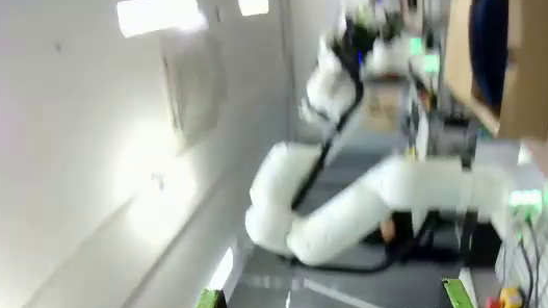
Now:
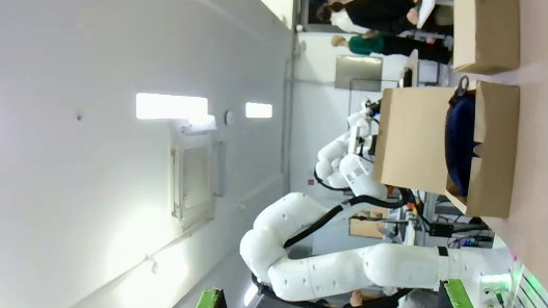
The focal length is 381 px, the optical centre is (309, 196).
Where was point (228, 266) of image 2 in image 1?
[238, 168]
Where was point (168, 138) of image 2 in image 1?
[159, 48]
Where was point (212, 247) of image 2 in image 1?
[219, 150]
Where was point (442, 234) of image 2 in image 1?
[458, 124]
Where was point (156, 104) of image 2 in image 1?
[141, 15]
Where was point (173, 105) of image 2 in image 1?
[159, 13]
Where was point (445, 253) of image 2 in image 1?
[468, 167]
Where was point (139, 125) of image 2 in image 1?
[125, 41]
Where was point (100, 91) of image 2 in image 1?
[76, 15]
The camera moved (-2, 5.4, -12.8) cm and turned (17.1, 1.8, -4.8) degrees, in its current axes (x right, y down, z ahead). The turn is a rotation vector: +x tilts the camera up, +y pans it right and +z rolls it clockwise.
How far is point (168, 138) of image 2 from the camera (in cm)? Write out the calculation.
In image 1: (159, 48)
Lens distortion: too large to triangulate
Estimated depth ~ 272.8 cm
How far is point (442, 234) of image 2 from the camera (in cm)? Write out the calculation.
In image 1: (458, 124)
Lens distortion: too large to triangulate
Estimated depth ~ 234.5 cm
